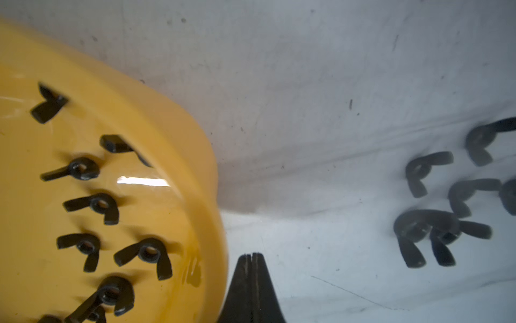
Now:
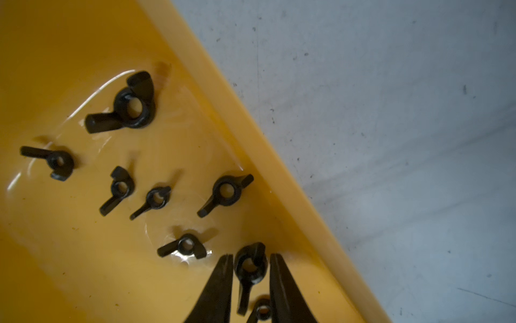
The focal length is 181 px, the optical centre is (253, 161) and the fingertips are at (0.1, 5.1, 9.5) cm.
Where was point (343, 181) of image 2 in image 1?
[218, 172]
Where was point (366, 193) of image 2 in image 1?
[241, 188]
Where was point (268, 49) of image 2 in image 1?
[136, 2]
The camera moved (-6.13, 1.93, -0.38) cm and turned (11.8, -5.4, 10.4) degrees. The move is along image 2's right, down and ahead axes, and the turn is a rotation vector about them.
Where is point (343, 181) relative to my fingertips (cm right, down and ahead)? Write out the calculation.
Match in image 1: (218, 172)
Lens distortion: small
With the camera's turn undone = (218, 172) rotated by (-11.8, 5.4, -10.4) degrees = (240, 215)
Parallax in x = 240 − 343 = -103 px
Pixels from centre = 240 − 253 = -13 px
Depth = (focal length × move right − pixels from centre × move ahead) ÷ parallax = (181 × (-6.13) − (-13) × (-0.38)) ÷ (-103) = (-1109.53 − 4.94) ÷ (-103) = -1114.47 ÷ (-103) = 10.8 cm
Right of the camera = (x − centre x) × depth ÷ focal length = (343 − 253) × 10.8 ÷ 181 = 5.4 cm
Down from the camera = (y − centre y) × depth ÷ focal length = (181 − 161) × 10.8 ÷ 181 = 1.2 cm
From the fingertips = (right, down, depth) − fingertips = (5.4, 1.2, 10.8) − (0.1, 5.1, 9.5) = (5.3, -3.9, 1.3) cm
Between the fingers? no
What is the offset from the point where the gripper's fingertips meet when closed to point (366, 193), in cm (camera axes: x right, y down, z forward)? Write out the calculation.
Match in image 1: (241, 188)
Lens distortion: small
With the camera's turn undone = (241, 188) rotated by (-11.8, 5.4, -10.4) degrees = (267, 228)
Parallax in x = 267 − 366 = -99 px
Pixels from centre = 267 − 253 = 14 px
Depth = (focal length × move right − pixels from centre × move ahead) ÷ parallax = (181 × (-6.13) − 14 × (-0.38)) ÷ (-99) = (-1109.53 − (-5.32)) ÷ (-99) = -1104.21 ÷ (-99) = 11.2 cm
Right of the camera ≈ 7.1 cm
Down from the camera ≈ 1.8 cm
From the fingertips = (right, down, depth) − fingertips = (7.1, 1.8, 11.2) − (0.1, 5.1, 9.5) = (7.0, -3.3, 1.7) cm
Between the fingers? no
